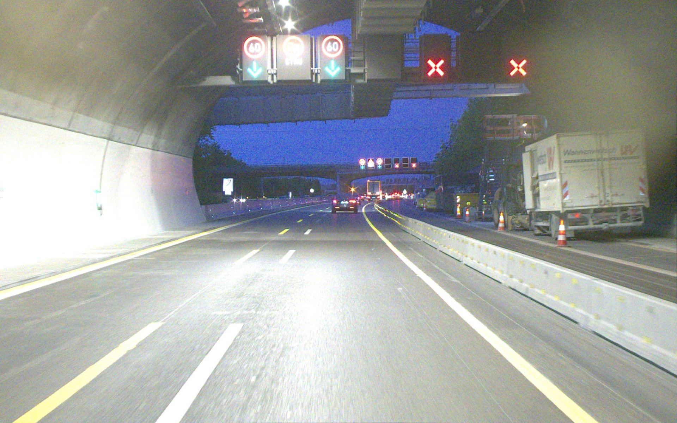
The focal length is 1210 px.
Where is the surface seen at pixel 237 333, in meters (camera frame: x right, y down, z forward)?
(-1.07, 1.35, 13.04)

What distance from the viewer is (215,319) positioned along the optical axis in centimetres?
1441

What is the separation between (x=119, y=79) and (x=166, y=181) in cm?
1474

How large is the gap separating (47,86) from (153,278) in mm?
6206

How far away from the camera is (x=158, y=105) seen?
37763 mm

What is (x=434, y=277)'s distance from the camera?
21.5 meters

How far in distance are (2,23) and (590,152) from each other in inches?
776

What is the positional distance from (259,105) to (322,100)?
3341 millimetres

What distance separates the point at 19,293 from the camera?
17.8m

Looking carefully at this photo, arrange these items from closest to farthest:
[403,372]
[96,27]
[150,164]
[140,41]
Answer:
1. [403,372]
2. [96,27]
3. [140,41]
4. [150,164]

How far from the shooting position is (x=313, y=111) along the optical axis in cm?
5917

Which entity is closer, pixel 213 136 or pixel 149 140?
pixel 149 140

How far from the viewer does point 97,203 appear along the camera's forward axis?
108ft

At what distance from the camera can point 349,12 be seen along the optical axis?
43.9m

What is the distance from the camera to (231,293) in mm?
17943

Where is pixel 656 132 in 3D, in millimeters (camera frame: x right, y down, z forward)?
(10069, -2328, 38029)

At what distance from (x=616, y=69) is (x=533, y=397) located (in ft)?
99.0

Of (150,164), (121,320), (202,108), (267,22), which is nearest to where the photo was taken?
(121,320)

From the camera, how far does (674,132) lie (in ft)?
119

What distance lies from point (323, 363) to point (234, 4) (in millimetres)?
24587

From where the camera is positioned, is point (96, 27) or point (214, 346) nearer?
point (214, 346)

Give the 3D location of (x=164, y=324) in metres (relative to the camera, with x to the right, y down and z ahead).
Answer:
(-1.95, 1.33, 13.70)

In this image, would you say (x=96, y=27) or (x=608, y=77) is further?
(x=608, y=77)
